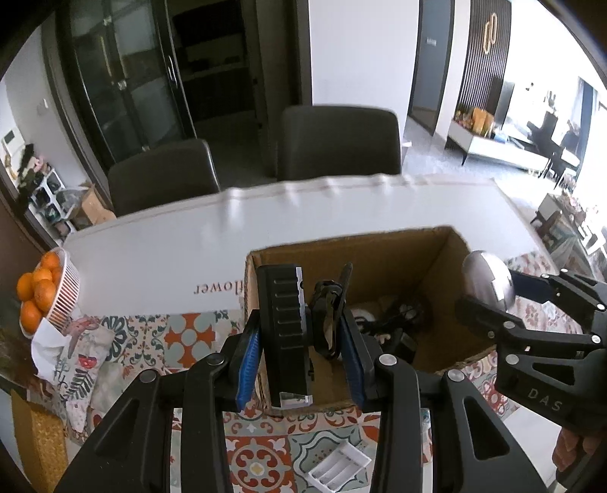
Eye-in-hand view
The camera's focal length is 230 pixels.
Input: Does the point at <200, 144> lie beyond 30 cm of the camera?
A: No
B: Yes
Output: B
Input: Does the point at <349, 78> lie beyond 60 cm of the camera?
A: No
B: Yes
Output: B
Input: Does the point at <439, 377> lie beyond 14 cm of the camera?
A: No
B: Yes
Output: A
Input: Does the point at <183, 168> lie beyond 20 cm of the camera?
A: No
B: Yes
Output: B
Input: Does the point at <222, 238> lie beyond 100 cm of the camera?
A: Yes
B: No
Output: B
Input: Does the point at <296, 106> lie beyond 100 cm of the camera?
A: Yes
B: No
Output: B
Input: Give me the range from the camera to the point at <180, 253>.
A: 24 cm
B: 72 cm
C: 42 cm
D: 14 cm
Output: C
